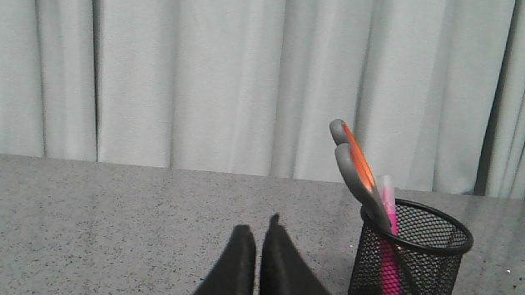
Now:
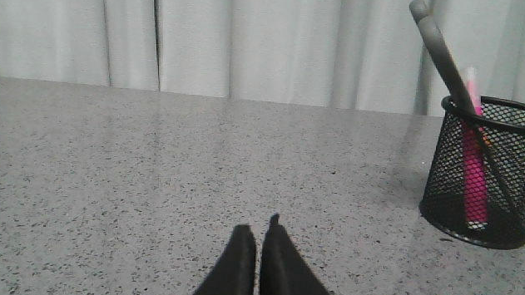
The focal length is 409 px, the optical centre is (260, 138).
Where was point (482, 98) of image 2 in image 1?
[396, 201]
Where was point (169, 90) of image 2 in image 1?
[107, 160]
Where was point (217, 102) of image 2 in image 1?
[157, 174]
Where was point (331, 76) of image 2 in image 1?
[270, 147]
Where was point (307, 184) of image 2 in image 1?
hidden
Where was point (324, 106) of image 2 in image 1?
[264, 175]
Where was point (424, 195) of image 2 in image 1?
[348, 294]
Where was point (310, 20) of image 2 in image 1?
[250, 97]
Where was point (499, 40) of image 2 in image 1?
[421, 118]
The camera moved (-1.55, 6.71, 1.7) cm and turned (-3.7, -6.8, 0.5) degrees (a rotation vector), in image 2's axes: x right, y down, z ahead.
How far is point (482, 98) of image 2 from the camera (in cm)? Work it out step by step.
In image 1: (396, 201)
Lens distortion: small
With the camera's turn undone = (396, 201) rotated by (3.7, 6.8, -0.5) degrees = (452, 175)
Disparity in y = 175 - 98 = 77 px
Pixels from centre = 175 - 138 = 37 px
Depth = (focal length · move down - pixels from centre · move ahead) / disparity = (409 · 6.71 - 37 · 1.7) / 77 = (2744.39 - 62.9) / 77 = 2681.49 / 77 = 34.8 cm
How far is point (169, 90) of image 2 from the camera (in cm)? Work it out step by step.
In image 1: (107, 160)
Lens distortion: small
With the camera's turn undone = (107, 160) rotated by (3.7, 6.8, -0.5) degrees = (160, 134)
Disparity in y = 134 - 90 = 44 px
Pixels from centre = 134 - 138 = -4 px
Depth = (focal length · move down - pixels from centre · move ahead) / disparity = (409 · 6.71 - (-4) · 1.7) / 44 = (2744.39 - (-6.8)) / 44 = 2751.19 / 44 = 62.5 cm
